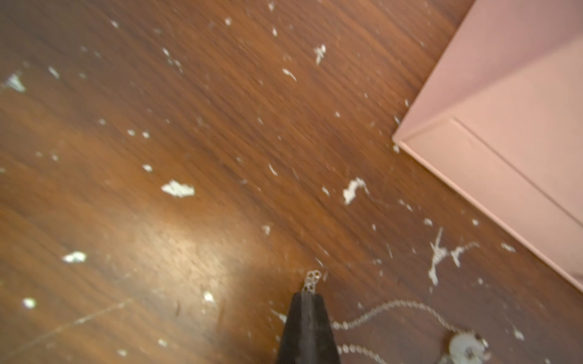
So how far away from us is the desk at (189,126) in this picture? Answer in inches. That's 4.1 inches.
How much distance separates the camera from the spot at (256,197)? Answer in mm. Estimated at 104 millimetres.
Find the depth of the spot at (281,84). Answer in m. Its depth is about 0.113 metres.
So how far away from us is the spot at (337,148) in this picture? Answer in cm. Maybe 11.4 centimetres.
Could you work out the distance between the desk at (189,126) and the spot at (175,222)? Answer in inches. Close to 1.8 inches.
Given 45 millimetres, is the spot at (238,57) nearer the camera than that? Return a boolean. false
